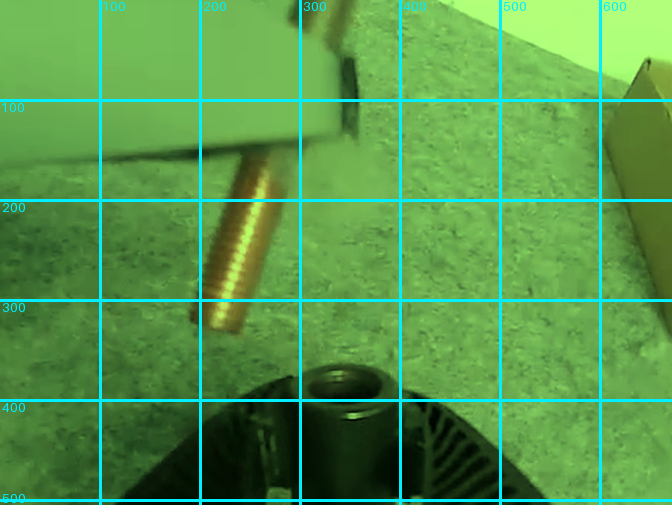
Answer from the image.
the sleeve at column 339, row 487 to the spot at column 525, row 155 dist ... 27.7 centimetres
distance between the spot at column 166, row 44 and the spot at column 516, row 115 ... 33.9 centimetres
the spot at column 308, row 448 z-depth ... 11.3 centimetres
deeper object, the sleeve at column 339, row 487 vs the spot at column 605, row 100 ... the spot at column 605, row 100
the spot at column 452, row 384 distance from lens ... 24.1 centimetres
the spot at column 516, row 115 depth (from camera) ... 38.2 centimetres
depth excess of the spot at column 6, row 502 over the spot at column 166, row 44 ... 11.8 centimetres
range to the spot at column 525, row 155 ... 35.5 centimetres
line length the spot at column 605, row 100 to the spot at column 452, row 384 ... 25.6 centimetres
